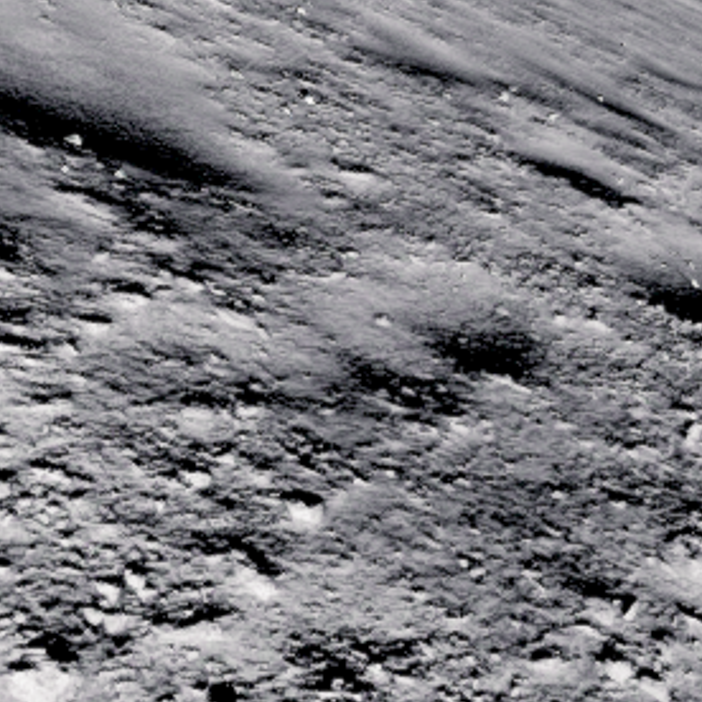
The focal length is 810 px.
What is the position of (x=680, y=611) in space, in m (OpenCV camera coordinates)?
(0.73, 0.58, 1.70)

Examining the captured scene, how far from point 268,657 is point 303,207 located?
1.68 metres

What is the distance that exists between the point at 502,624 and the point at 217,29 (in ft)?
10.5

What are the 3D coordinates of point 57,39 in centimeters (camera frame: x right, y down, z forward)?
(-104, -112, 314)

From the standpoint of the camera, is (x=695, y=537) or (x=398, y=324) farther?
(x=398, y=324)

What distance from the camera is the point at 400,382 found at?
207 cm

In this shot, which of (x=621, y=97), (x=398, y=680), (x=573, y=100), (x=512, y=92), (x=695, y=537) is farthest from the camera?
(x=621, y=97)

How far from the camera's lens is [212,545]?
4.85 feet

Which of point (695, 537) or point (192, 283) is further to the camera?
point (192, 283)

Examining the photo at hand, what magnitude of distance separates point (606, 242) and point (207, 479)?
95.2 inches

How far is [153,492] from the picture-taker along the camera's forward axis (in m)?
1.54

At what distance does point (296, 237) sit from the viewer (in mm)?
2519

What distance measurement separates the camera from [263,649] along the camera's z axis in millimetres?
1341

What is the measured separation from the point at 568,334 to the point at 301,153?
1.20 m

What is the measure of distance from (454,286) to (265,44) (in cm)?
194

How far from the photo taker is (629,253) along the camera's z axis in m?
3.44

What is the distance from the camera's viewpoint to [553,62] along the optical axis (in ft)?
19.8

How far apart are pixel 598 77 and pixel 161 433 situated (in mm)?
5645

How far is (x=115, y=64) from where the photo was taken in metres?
3.14

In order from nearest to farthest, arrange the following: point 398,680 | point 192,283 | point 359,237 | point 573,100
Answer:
point 398,680 → point 192,283 → point 359,237 → point 573,100

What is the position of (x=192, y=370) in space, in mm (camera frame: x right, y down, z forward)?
(-340, 46, 1848)

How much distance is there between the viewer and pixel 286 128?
10.6ft

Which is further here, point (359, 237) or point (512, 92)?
point (512, 92)
